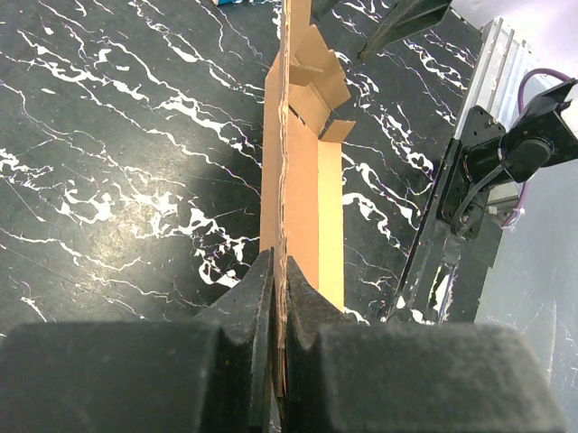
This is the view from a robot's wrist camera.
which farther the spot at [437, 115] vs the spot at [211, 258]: The spot at [437, 115]
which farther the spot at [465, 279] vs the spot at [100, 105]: The spot at [465, 279]
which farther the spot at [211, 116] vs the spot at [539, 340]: The spot at [539, 340]
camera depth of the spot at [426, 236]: 45 cm
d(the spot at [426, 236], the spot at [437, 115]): 18 cm
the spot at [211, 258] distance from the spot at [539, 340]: 48 cm
